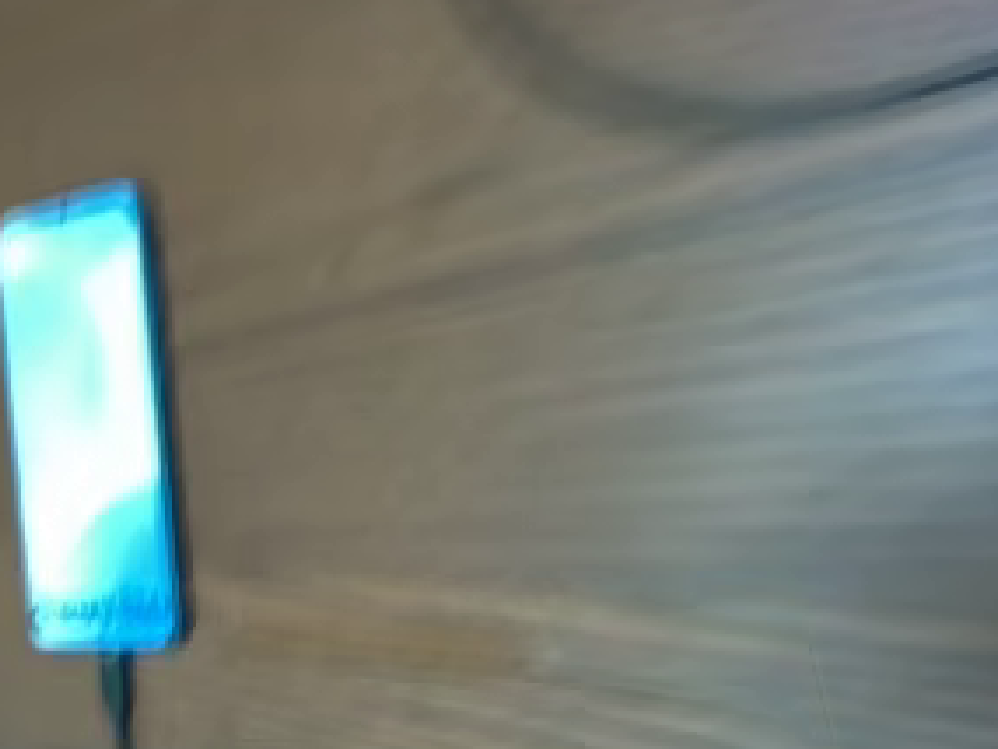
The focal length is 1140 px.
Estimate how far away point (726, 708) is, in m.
0.299
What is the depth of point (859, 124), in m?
0.271
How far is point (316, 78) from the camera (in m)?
0.353
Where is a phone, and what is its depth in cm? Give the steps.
Pixel: (75, 278)
Edges: (68, 194), (111, 647)
Span in the image = √((111 - 68)² + (647 - 194)²) = 455 px
Physical span ≈ 16.2 cm
Distance from the camera = focal length × physical span / span in the image = 1140 × 16.2 / 455 = 40.6 cm
